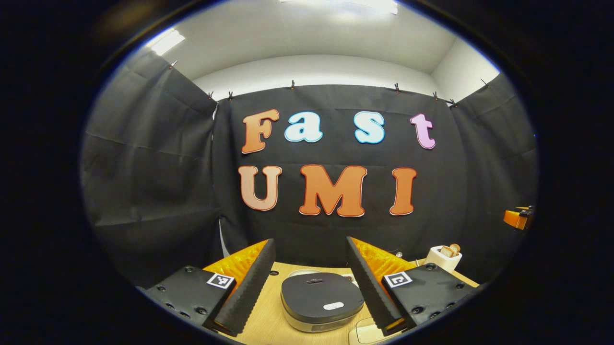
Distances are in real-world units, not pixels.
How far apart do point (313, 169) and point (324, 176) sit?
80 mm

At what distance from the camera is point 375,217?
79.4 centimetres

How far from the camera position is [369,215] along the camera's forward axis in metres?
0.80

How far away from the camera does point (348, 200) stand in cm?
82.9

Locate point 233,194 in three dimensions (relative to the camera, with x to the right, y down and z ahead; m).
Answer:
(-0.541, 0.161, 1.029)

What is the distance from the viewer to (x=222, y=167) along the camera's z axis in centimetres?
102.0

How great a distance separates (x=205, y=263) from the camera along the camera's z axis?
0.76 metres

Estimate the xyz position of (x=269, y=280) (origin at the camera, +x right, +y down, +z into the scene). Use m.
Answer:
(-0.204, 0.645, 0.627)

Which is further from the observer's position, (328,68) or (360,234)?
(328,68)

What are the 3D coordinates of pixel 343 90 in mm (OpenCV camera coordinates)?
(263, -690, 924)

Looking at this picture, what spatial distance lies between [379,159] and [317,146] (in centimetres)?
37.9

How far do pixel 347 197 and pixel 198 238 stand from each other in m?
1.02

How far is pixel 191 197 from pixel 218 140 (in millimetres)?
535

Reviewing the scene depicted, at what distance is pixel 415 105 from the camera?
0.80 meters

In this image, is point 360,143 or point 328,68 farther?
point 328,68

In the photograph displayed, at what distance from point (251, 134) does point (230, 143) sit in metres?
0.20

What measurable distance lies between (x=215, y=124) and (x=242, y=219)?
0.90 meters

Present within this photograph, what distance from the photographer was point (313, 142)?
909 mm

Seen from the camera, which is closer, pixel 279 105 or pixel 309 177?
pixel 309 177

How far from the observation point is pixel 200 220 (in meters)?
0.81

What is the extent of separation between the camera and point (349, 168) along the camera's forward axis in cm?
84.3
